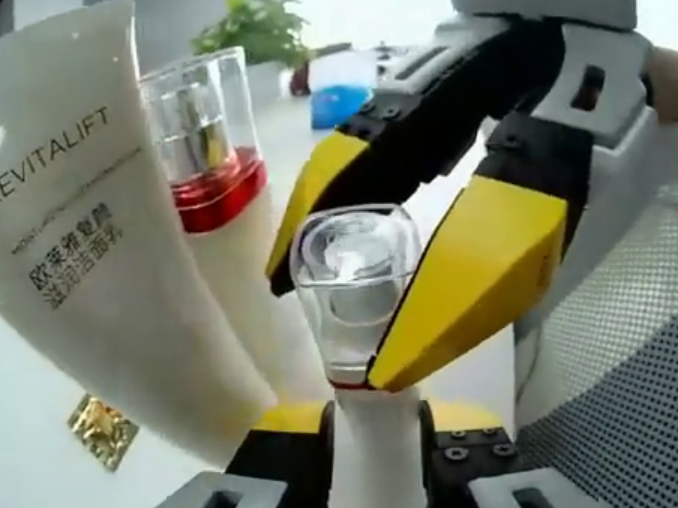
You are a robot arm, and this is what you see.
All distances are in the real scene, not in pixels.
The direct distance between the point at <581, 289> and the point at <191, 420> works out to 22.0 cm.
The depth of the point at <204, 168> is 8.5 cm.
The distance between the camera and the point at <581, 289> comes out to 16.3 cm.
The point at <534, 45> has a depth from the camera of 8.1 cm.
